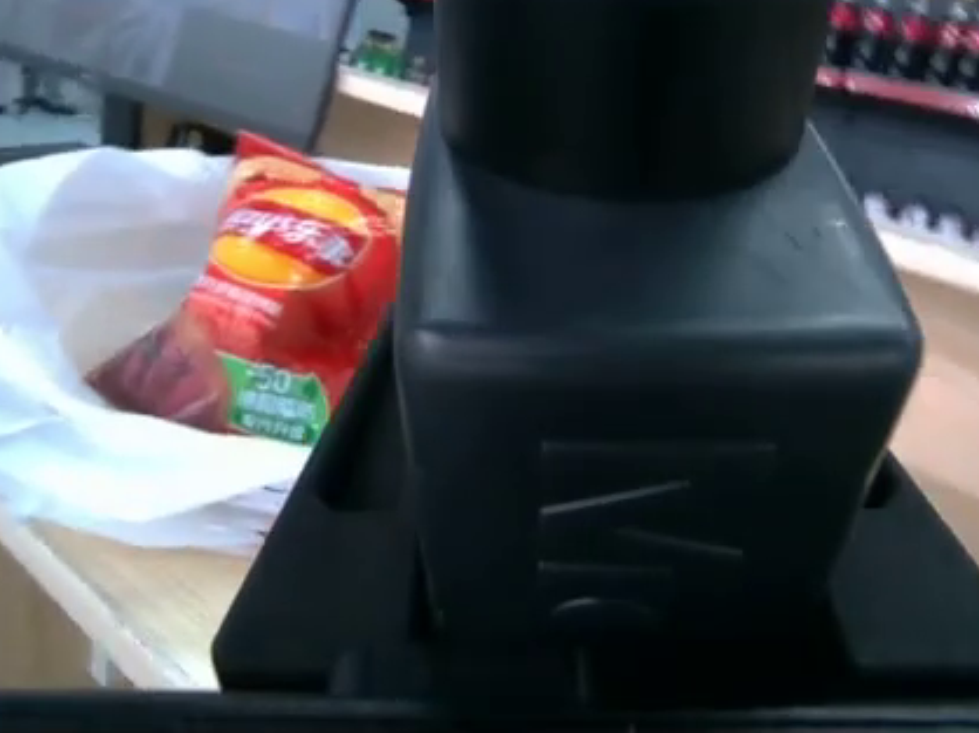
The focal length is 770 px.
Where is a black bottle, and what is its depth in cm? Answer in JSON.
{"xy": [659, 338], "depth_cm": 5.4}
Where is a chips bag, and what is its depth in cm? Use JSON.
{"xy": [242, 368], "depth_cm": 33.3}
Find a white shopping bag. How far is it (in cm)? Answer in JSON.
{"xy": [76, 233], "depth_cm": 38.8}
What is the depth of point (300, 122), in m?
0.70
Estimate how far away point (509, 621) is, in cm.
7.1
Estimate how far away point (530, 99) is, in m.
0.06
